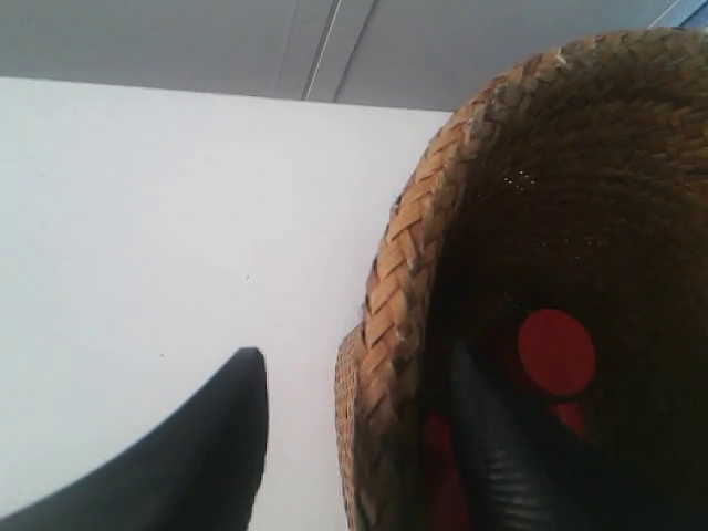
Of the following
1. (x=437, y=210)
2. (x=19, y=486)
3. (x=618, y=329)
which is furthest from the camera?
(x=618, y=329)

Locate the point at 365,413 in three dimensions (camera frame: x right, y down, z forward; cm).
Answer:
(0.3, 3.4, 10.9)

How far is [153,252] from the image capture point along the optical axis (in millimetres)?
351

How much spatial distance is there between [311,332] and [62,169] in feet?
0.634

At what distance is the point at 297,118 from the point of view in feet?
1.407

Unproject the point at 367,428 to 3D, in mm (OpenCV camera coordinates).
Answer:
(3, 37, 107)

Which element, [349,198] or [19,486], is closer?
[19,486]

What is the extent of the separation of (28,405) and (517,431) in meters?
0.294

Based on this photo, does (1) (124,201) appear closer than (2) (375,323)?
No

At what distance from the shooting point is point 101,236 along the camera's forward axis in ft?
1.134

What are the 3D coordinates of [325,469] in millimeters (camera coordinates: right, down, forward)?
(-16, 136, 327)

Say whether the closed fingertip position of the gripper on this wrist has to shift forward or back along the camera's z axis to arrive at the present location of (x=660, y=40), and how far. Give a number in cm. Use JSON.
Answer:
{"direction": "forward", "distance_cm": 5.8}

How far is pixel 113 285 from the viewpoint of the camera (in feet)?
1.099

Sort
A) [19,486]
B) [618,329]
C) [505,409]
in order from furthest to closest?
[618,329], [19,486], [505,409]

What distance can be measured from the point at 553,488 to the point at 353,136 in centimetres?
38.2

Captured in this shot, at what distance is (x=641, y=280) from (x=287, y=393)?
213 mm

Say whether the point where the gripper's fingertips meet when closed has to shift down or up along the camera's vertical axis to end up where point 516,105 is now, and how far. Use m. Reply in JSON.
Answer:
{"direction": "up", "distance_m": 0.069}

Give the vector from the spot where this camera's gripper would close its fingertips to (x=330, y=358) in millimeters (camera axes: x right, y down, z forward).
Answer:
(-16, 45, 235)

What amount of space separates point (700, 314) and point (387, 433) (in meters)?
0.245

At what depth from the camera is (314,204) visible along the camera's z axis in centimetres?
40.0

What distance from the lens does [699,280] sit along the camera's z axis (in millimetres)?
273

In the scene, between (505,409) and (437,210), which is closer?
(505,409)

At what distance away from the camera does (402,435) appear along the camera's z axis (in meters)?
0.107

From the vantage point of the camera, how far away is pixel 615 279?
30.6 centimetres

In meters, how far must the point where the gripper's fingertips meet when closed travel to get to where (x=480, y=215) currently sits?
0.141

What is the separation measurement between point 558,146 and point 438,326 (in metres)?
0.180

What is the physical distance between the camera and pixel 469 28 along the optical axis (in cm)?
78.8
